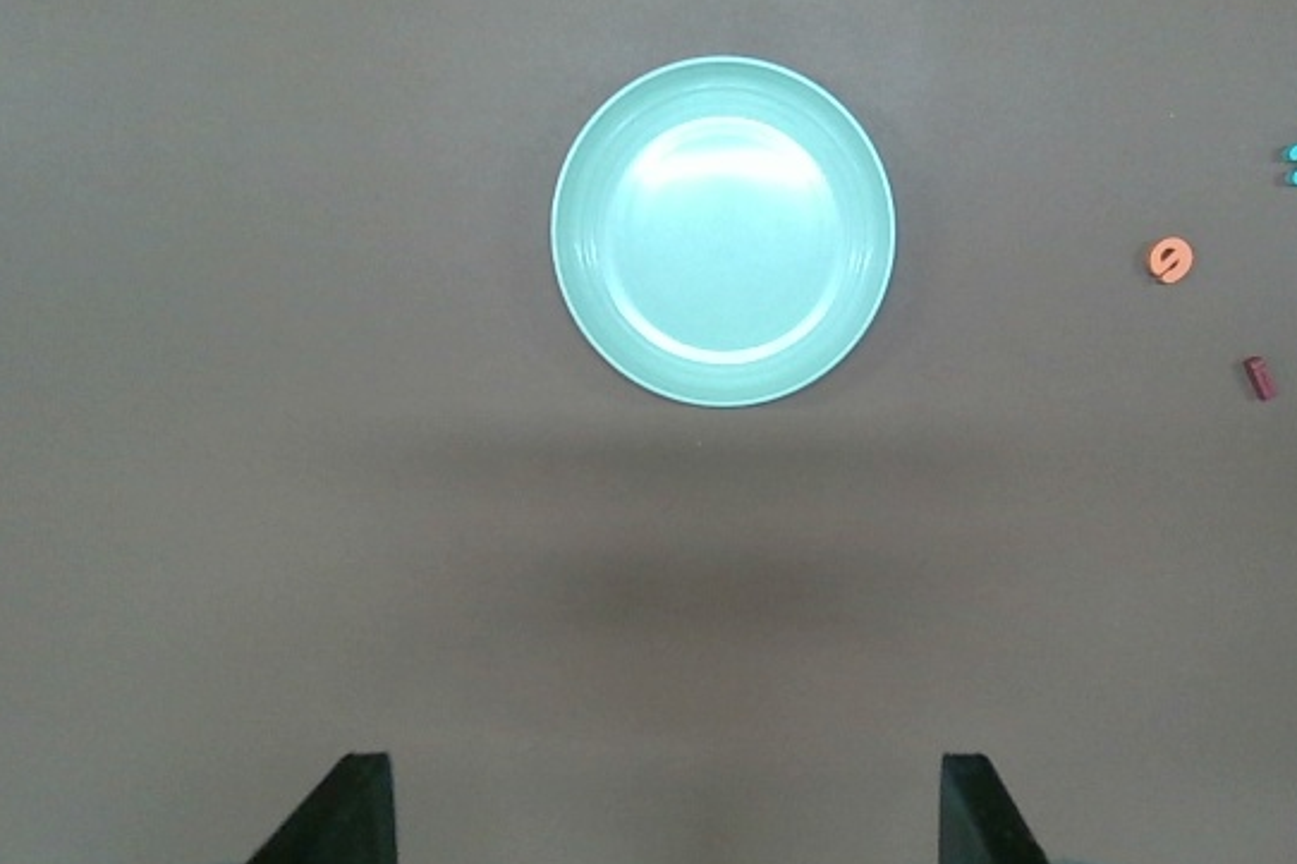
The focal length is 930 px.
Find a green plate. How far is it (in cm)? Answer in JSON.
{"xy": [726, 233], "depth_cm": 54.8}
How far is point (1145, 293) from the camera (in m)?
0.563
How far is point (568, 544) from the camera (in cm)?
58.8
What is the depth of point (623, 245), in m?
0.545
